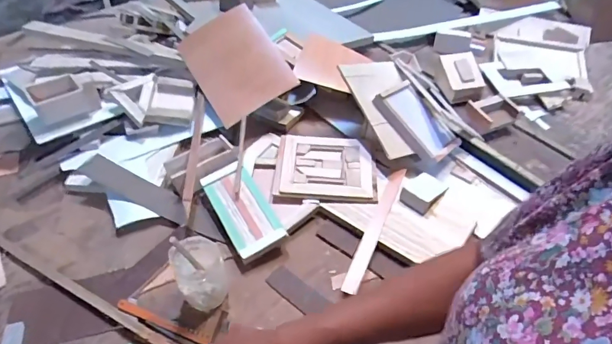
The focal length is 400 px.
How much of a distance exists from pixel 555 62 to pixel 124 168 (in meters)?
1.066

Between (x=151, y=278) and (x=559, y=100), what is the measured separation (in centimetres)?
90.0

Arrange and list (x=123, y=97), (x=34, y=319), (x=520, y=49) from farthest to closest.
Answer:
(x=520, y=49), (x=123, y=97), (x=34, y=319)

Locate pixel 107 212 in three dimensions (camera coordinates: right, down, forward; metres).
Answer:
(-0.321, 0.066, 0.675)

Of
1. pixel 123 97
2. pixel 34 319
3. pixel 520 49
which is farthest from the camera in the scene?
pixel 520 49

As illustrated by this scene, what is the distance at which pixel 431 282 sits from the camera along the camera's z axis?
1.185 ft

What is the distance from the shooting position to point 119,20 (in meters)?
0.949

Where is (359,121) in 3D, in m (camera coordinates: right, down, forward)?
(0.116, -0.108, 0.860)

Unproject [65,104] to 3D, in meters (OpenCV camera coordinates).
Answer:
(-0.436, -0.123, 0.760)

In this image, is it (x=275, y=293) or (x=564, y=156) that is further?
(x=564, y=156)

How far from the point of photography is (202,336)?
1.787 feet

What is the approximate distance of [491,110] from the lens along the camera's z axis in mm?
805

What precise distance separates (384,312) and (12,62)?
3.160 feet

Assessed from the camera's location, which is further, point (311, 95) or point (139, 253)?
point (311, 95)

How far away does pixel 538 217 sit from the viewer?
263 millimetres

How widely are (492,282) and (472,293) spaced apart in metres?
0.016

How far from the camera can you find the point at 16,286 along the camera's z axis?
591mm

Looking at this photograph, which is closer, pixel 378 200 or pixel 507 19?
pixel 378 200

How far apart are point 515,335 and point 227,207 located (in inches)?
20.06

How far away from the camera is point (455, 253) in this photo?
37.0 cm

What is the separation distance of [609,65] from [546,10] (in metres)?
0.236

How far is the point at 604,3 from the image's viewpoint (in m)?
1.167

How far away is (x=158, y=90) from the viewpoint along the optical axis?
0.814 m
